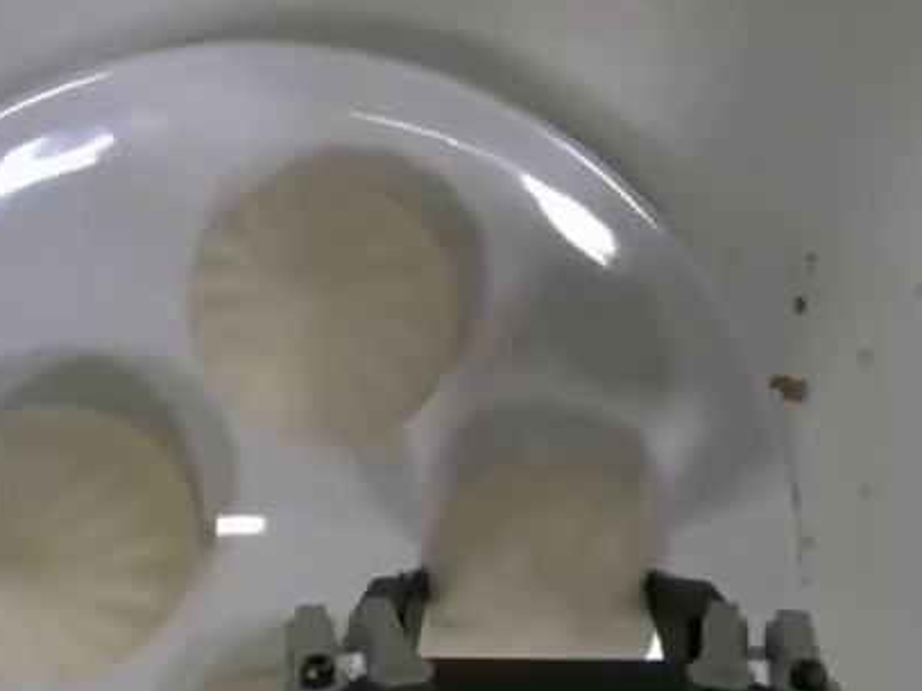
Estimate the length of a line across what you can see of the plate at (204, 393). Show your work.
Physical span ≈ 17.0 cm
Endpoints: (99, 69), (278, 621)
Apparent span = sqrt((278 - 99)^2 + (621 - 69)^2) = 580 px
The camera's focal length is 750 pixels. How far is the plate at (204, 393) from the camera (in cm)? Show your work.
Distance from the camera = focal length * physical span / apparent span = 750 * 17.0 / 580 = 22.0 cm
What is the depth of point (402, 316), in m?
0.220
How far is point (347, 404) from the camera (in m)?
0.221
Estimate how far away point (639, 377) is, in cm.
24.8
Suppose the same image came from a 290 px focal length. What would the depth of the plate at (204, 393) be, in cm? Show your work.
Distance from the camera = focal length * physical span / apparent span = 290 * 17.0 / 580 = 8.5 cm
